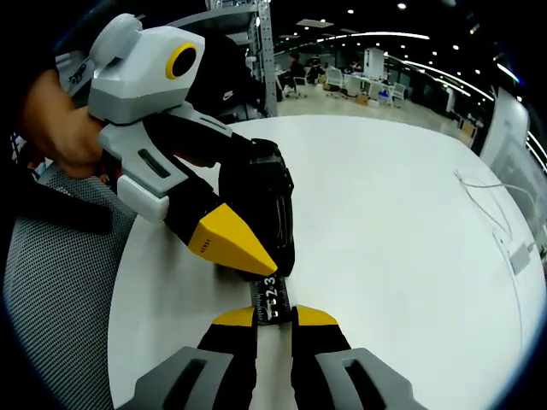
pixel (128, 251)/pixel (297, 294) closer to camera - Pixel (297, 294).
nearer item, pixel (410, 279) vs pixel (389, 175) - Pixel (410, 279).
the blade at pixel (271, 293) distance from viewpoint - 12 cm.
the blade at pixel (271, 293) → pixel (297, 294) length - 3 cm.
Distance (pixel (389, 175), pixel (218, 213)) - 24 cm.
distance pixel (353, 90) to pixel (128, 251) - 461 cm.
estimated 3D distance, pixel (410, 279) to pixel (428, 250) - 5 cm.
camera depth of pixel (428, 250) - 14 cm.
